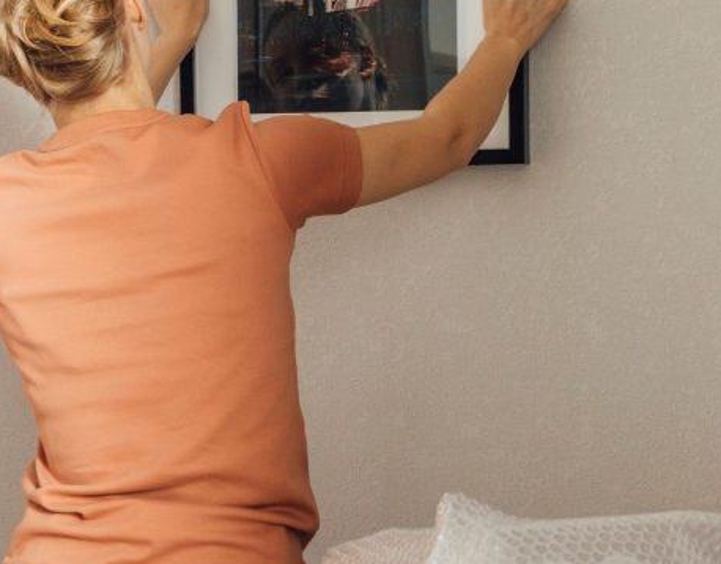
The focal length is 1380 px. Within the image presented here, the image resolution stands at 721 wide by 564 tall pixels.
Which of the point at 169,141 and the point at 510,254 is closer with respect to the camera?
the point at 169,141

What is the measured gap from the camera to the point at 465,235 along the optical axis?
1652mm

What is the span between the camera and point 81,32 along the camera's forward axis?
1.24 meters

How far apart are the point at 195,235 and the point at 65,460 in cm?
24

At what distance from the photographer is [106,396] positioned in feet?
4.05

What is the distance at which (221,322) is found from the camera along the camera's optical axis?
124cm

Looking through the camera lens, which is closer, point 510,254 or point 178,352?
point 178,352

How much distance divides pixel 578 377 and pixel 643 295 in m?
0.12

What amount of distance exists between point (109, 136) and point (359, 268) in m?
0.50

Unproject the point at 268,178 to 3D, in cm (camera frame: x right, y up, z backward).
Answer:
(-8, 10, -127)

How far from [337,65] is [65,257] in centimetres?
55

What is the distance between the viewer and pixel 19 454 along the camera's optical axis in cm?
180

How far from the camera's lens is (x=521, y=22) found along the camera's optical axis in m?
1.57

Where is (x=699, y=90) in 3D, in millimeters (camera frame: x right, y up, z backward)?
(390, 220, -1576)

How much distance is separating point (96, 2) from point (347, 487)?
2.32 ft

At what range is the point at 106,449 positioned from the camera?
4.06 ft

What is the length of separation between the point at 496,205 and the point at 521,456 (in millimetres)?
298

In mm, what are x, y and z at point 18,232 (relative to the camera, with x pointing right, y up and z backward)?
(-306, 45, -1244)

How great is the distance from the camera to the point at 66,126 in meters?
1.33

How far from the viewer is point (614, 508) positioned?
1616 millimetres
